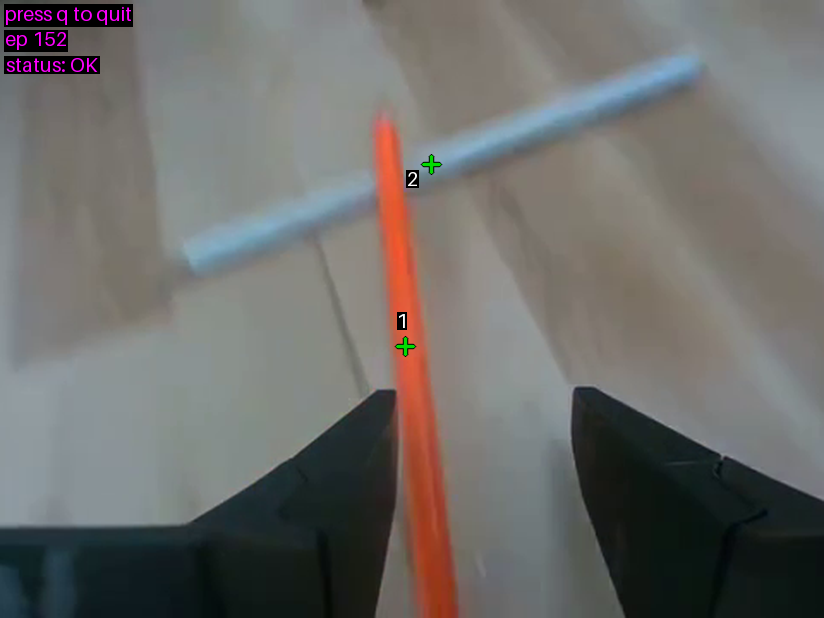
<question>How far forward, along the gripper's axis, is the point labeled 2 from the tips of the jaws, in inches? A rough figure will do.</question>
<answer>3 inches</answer>
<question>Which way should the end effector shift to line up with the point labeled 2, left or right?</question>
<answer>left</answer>
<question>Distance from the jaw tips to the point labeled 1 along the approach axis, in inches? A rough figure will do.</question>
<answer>1 inch</answer>
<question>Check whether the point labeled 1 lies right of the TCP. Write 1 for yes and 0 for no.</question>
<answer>0</answer>
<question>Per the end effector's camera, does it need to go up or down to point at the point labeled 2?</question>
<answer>up</answer>
